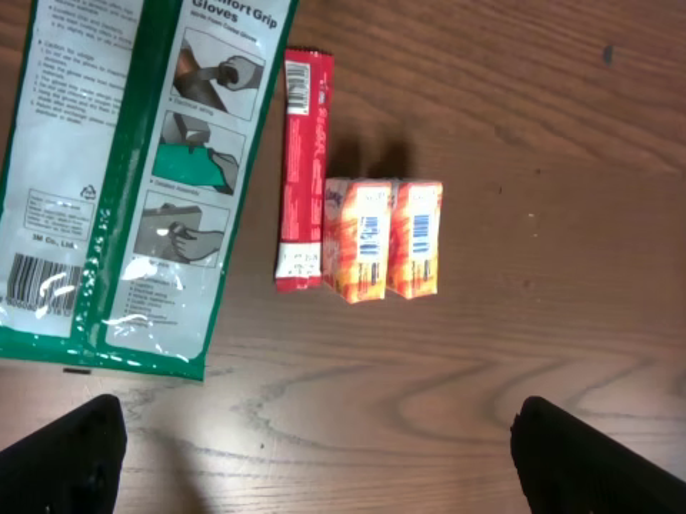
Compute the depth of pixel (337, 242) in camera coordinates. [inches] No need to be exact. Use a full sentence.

From the viewpoint of this photo, pixel (337, 242) is 11 in away.

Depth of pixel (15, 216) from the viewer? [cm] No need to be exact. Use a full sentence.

The distance from the camera to pixel (15, 216) is 25 cm.

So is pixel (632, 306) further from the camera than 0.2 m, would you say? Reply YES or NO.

YES.

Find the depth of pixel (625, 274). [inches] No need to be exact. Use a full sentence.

Measured from the camera, pixel (625, 274) is 17 in away.

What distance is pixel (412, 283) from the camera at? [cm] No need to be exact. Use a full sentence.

The estimated depth of pixel (412, 283) from the camera is 30 cm.

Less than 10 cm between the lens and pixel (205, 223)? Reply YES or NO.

NO.

